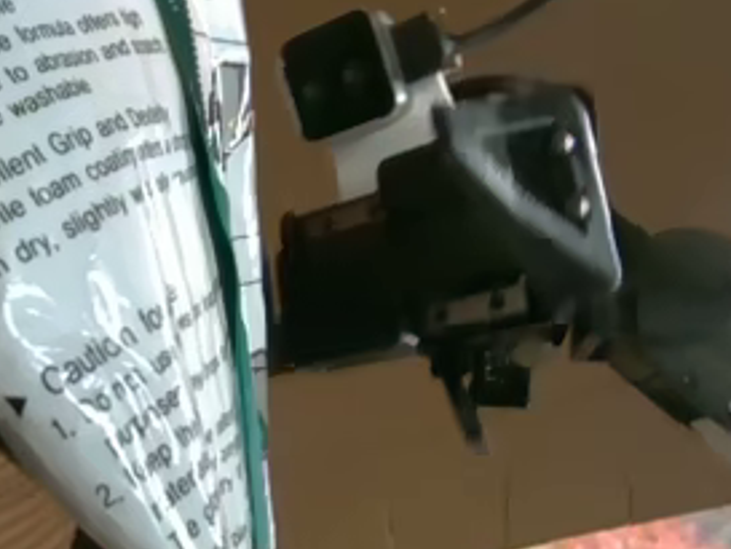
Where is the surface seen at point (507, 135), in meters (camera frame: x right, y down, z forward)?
(0.040, -0.041, 0.267)

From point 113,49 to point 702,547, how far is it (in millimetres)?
2106

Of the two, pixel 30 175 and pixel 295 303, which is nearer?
pixel 30 175

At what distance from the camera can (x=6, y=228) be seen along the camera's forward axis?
0.08 metres

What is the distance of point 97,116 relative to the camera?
8.4 centimetres

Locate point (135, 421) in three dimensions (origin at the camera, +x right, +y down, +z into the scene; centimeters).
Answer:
(-2.2, 1.4, 8.0)

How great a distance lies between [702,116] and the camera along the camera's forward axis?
0.79 m

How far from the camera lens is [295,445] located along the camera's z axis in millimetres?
860

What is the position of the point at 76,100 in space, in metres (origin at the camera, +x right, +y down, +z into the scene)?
(-0.028, -0.017, 0.082)

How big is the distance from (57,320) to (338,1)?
2.682 feet

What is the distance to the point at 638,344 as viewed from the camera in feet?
1.15

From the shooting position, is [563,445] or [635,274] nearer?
[635,274]

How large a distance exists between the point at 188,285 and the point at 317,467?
0.79 meters

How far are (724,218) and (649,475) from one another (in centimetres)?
23.3

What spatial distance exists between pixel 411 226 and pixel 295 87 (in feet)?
0.24

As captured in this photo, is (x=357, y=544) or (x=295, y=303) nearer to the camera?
(x=295, y=303)

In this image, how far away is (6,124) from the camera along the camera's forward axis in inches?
3.02

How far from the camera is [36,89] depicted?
7.9 centimetres

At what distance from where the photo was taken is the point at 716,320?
1.131 ft

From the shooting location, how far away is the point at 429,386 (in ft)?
2.74

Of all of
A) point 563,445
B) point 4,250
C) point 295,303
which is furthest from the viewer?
point 563,445

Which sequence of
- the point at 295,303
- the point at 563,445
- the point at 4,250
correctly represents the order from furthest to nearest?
the point at 563,445 → the point at 295,303 → the point at 4,250

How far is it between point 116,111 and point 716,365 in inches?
12.11
